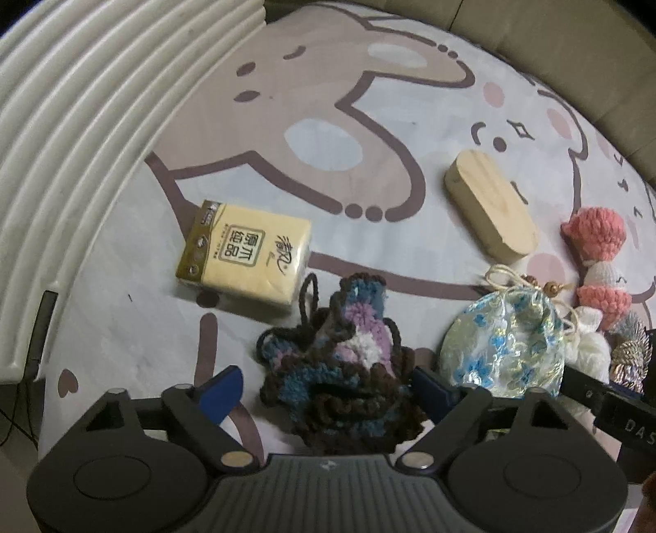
Which is nearest the camera out of the surface at (366, 97) and the surface at (166, 506)?
1) the surface at (166, 506)
2) the surface at (366, 97)
1
Less than 10 inches between the lens and the surface at (256, 222)?
1) No
2) Yes
2
Do you think the surface at (136, 374) or the surface at (202, 415) is closer to the camera?
1) the surface at (202, 415)
2) the surface at (136, 374)
1
How far from the camera would you say the surface at (554, 350) is?
1) 17 inches
2) 4 inches
3) 6 inches
4) 10 inches
3
what depth is the surface at (286, 248) at
1) 10 inches
2) 7 inches
2
